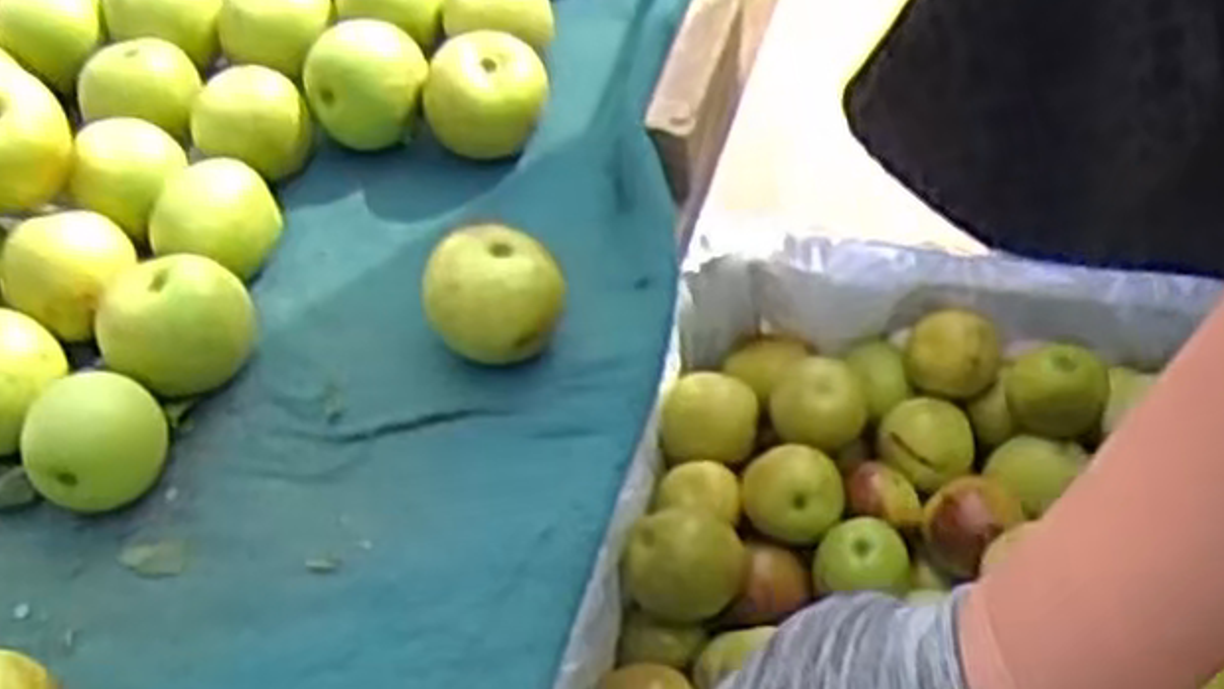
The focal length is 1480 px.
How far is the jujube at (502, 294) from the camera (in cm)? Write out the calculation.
Edges: (421, 292), (566, 292)
Actual size ≈ 3.8 cm
Apparent size = 566 - 421 = 145 px
Distance from the camera = focal length · actual size / apparent size = 1480 · 3.8 / 145 = 38.8 cm
